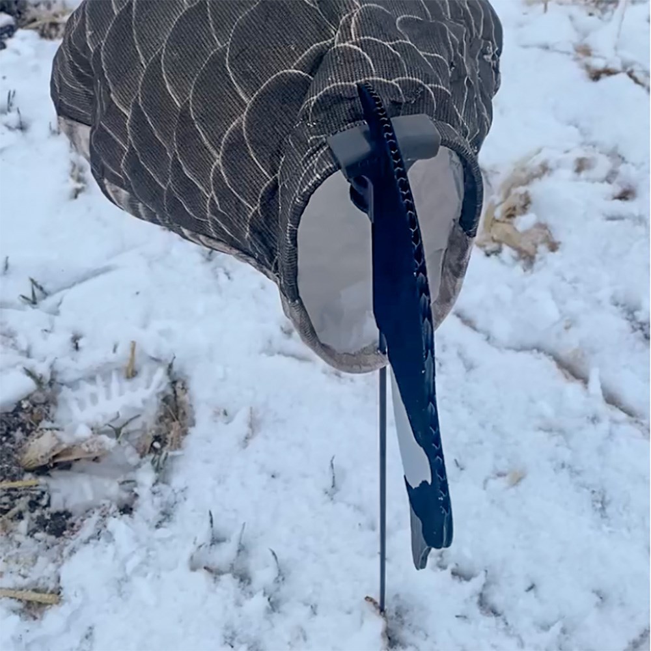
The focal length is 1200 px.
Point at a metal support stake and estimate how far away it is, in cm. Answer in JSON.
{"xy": [383, 479], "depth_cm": 86.2}
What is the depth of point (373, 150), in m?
0.612
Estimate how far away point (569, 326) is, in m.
1.062
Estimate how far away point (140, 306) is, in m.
1.052
